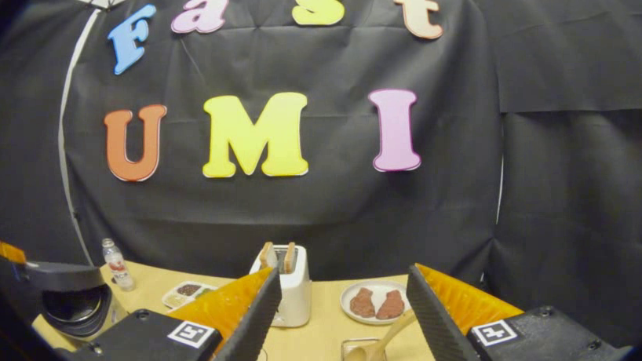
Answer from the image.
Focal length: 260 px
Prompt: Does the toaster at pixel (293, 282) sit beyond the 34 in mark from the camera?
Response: No.

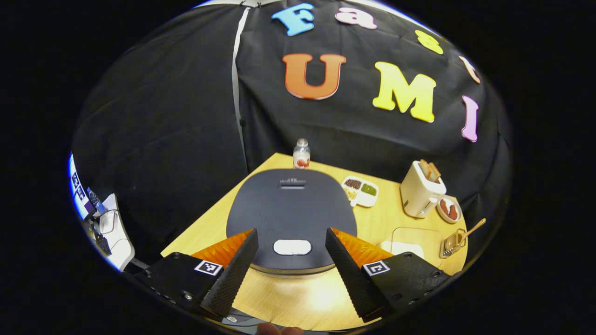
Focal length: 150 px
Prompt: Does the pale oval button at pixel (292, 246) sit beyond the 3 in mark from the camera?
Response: Yes.

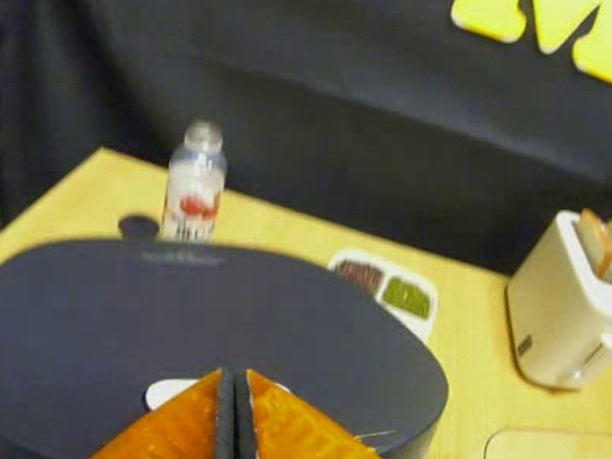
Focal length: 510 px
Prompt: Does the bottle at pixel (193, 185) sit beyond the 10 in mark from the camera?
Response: Yes.

